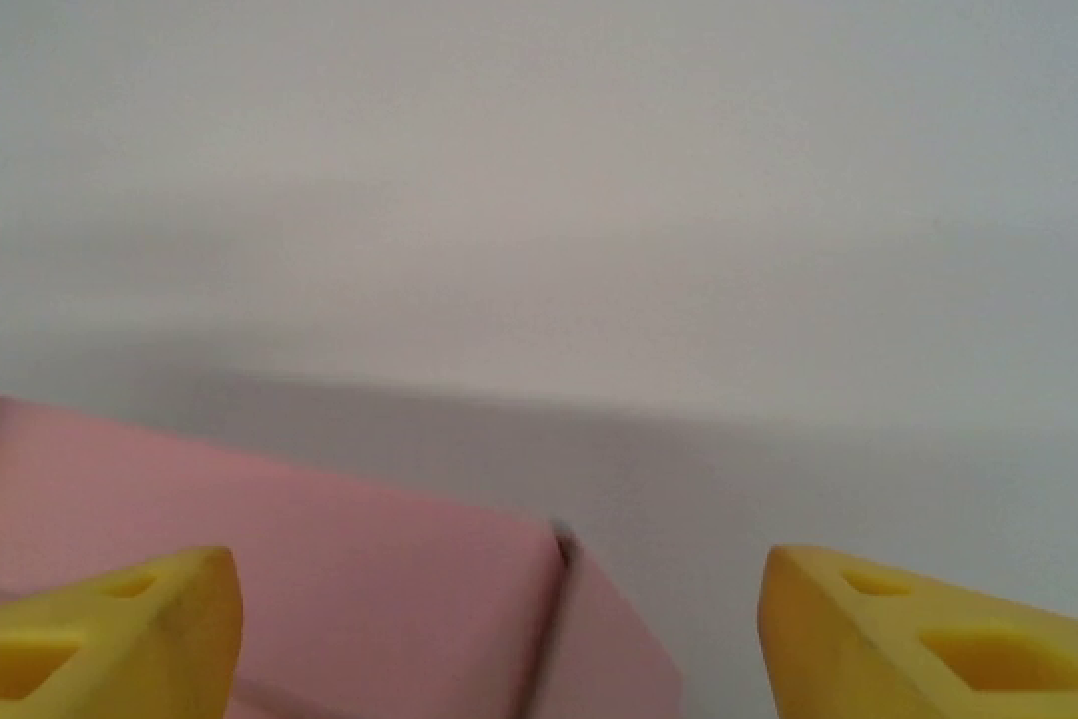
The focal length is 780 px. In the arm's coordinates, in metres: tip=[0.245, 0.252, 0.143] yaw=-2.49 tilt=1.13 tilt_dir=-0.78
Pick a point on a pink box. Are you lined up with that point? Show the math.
Pink box: pixel (419, 626)
Spot straight below the gripper: (646, 716)
Offset right in the image ≈ -0.024 m
Offset up in the image ≈ 0.003 m
Image right, in the arm's axes = (cos(yaw), sin(yaw)) = (cos(-2.49), sin(-2.49)) = (-0.795, -0.606)
Image up, in the arm's axes = (-sin(yaw), cos(yaw)) = (0.606, -0.795)
Move = offset right × image right + offset up × image up = -0.024 × (-0.795, -0.606) + 0.003 × (0.606, -0.795) = (0.021, 0.012) m
New position = tip + move = (0.245, 0.252) + (0.021, 0.012) = (0.266, 0.264) m
Length of the move = √(0.021² + 0.012²) = 0.024 m
Lined up (within 0.02 m)? 0.024 ≥ 0.02, so no
